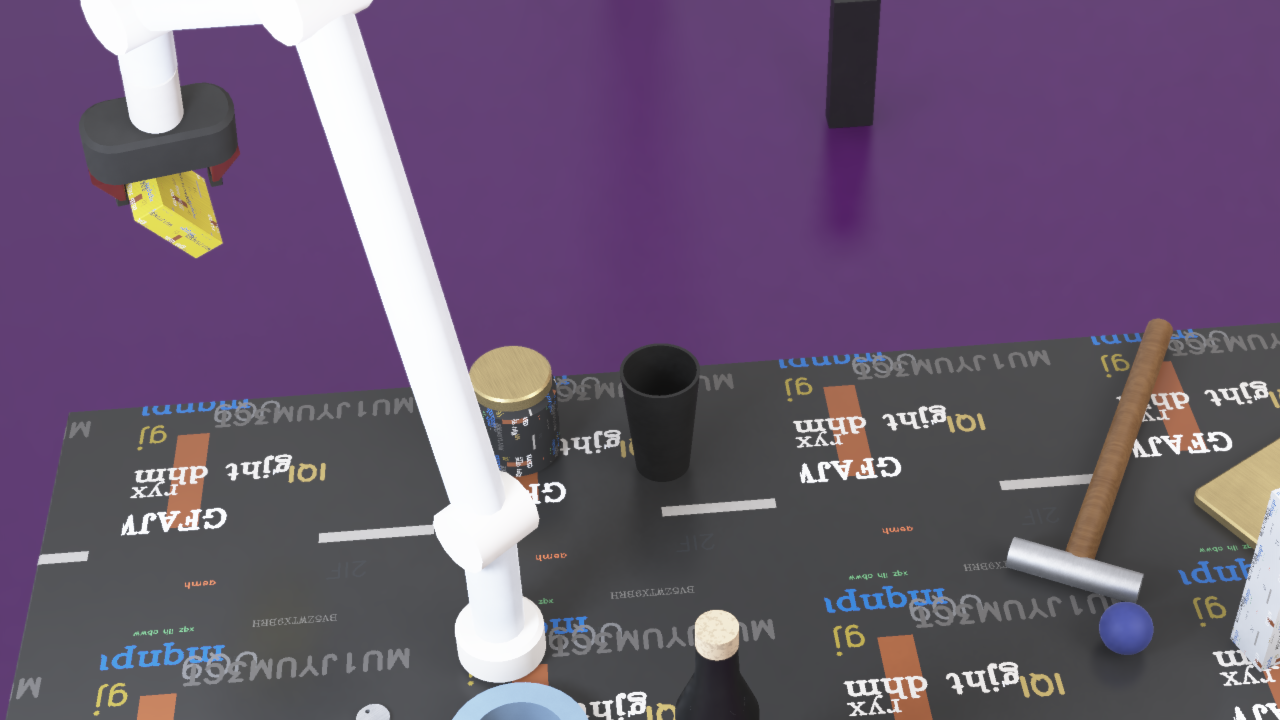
<question>Looking at this photo, what's the depth of the box at (177, 211)?
A: 88 cm B: 155 cm</question>
<answer>B</answer>
<question>Calculate the distance from the cup at (661, 416) to the box at (177, 211).
A: 44 cm B: 82 cm C: 24 cm</question>
<answer>A</answer>
<question>Between pixel (1201, 3) and the ball at (1126, 628), what's closest to the camera?
A: the ball at (1126, 628) B: pixel (1201, 3)</question>
<answer>A</answer>
<question>Which sits in front relative to the camera, the cup at (661, 416) or pixel (378, 235)?
A: the cup at (661, 416) B: pixel (378, 235)</question>
<answer>B</answer>
<question>Which is closest to the camera between the jar at (518, 408) and pixel (1049, 329)?
A: pixel (1049, 329) B: the jar at (518, 408)</question>
<answer>B</answer>
<question>which of pixel (363, 22) and pixel (231, 338) does the camera see from farther away
A: pixel (363, 22) B: pixel (231, 338)</question>
<answer>A</answer>
<question>Can you tell me whether pixel (1250, 47) or pixel (380, 495) is closer to the camera?
A: pixel (380, 495) B: pixel (1250, 47)</question>
<answer>A</answer>
